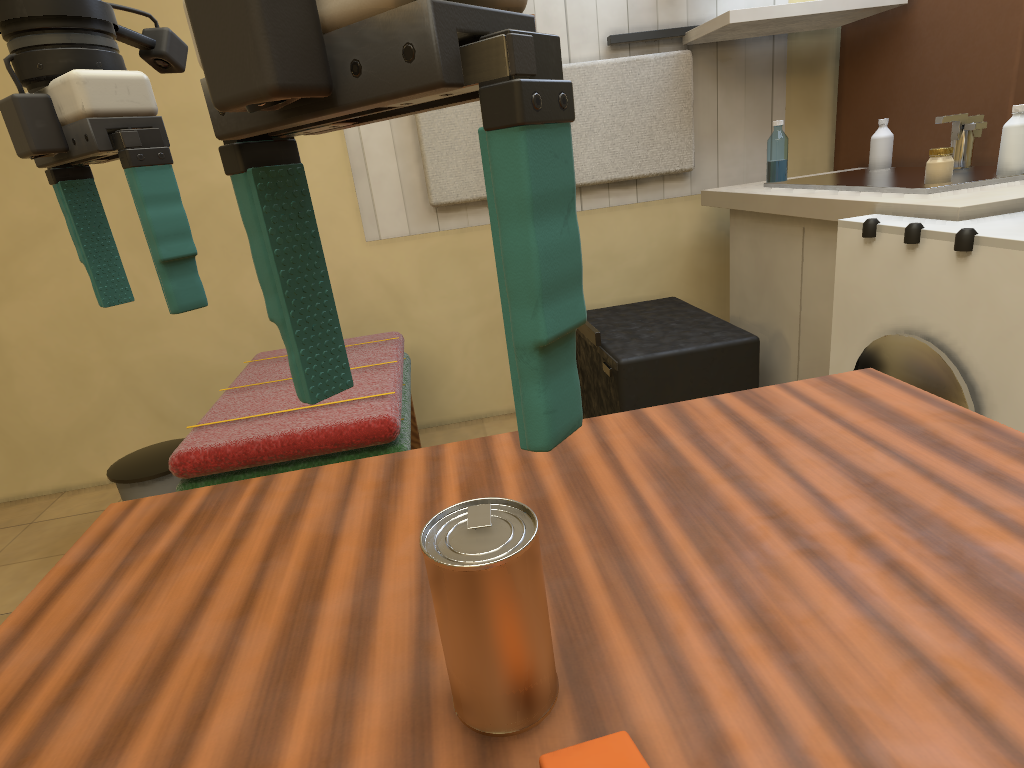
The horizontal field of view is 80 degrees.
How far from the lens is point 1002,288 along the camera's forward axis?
1.117 metres

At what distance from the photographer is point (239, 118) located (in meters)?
0.207

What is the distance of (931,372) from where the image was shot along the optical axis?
1.271m

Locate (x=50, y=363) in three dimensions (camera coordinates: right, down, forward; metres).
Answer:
(-1.838, -0.082, 2.437)

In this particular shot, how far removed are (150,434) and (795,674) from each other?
9.177ft

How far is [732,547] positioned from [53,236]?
270.3 cm

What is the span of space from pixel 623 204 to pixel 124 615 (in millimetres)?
2409

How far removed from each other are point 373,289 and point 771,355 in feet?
5.170

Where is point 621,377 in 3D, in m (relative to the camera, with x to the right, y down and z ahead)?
(0.359, -0.021, 2.007)

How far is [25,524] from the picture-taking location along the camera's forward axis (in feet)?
7.800

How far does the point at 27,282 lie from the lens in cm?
233.0

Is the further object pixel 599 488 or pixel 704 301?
pixel 704 301

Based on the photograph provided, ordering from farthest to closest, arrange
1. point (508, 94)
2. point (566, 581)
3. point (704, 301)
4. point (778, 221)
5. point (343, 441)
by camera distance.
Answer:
point (704, 301)
point (778, 221)
point (343, 441)
point (566, 581)
point (508, 94)

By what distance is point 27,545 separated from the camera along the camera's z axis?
7.287ft

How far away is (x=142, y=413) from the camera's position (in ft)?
8.389

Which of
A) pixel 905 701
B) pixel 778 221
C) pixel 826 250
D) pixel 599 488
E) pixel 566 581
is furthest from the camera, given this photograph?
pixel 778 221

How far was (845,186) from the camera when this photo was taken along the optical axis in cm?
181.1

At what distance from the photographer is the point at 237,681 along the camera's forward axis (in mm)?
422

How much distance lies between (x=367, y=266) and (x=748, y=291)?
150.2cm

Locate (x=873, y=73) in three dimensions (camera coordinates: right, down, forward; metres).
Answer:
(1.388, -1.192, 2.350)

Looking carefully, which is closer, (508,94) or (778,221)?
(508,94)

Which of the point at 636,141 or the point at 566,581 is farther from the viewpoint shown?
the point at 636,141

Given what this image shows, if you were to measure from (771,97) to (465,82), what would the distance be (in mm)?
2825
